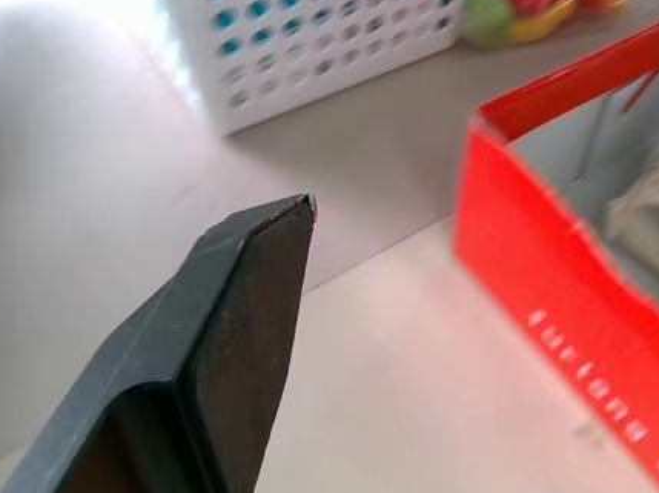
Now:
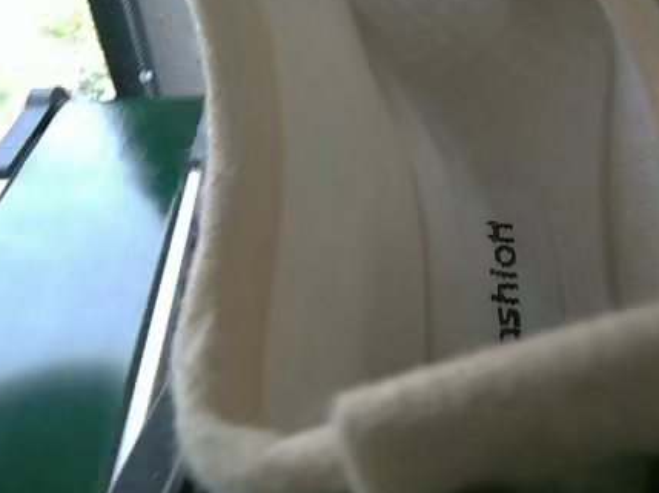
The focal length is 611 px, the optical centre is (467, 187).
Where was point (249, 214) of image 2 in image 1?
out of view
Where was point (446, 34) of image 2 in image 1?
out of view
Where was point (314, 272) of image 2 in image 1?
out of view
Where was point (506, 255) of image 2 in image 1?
out of view
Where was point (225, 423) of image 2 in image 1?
out of view
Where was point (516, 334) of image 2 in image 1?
out of view
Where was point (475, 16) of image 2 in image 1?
out of view
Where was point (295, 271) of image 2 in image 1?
out of view
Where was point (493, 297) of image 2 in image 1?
out of view
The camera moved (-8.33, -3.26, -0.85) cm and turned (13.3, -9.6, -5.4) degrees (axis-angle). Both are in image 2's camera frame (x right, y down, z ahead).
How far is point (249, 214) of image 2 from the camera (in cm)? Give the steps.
Match in image 1: out of view, so can't triangulate
Depth by eye ≈ 6.9 cm
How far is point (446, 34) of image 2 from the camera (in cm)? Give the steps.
Match in image 1: out of view, so can't triangulate
Depth by eye ≈ 12.6 cm
